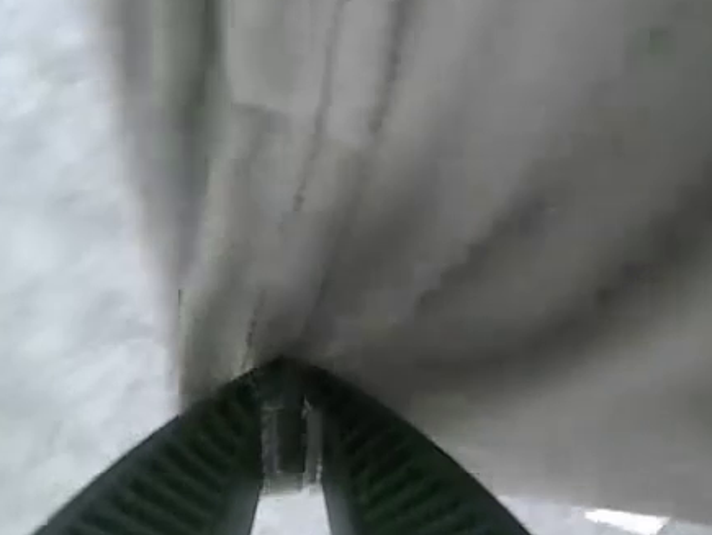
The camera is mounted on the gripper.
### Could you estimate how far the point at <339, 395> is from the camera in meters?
approx. 0.12 meters

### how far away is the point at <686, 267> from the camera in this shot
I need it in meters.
approx. 0.12 meters

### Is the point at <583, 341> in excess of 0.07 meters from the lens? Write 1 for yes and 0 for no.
1

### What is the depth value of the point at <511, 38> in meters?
approx. 0.10 meters

